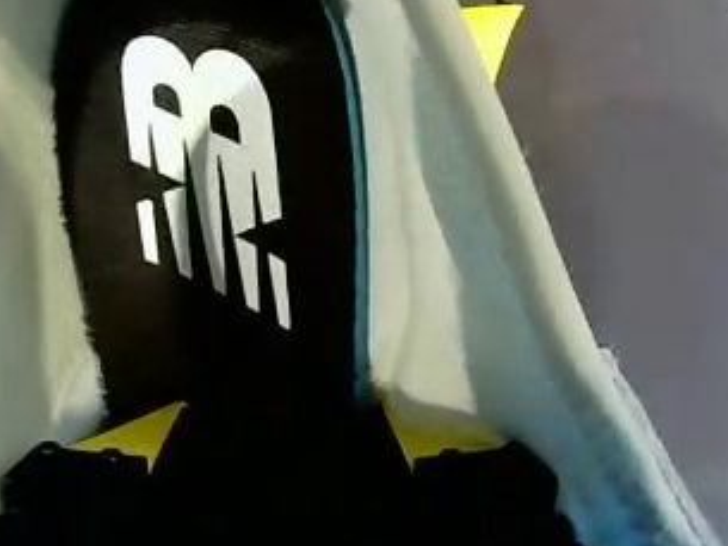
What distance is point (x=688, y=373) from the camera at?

0.144m

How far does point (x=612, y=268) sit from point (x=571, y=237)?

0.017m

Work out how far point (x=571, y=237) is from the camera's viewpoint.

0.133m

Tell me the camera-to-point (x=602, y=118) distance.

0.128m

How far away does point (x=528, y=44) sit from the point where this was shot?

0.124m

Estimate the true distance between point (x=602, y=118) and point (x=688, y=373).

0.090m

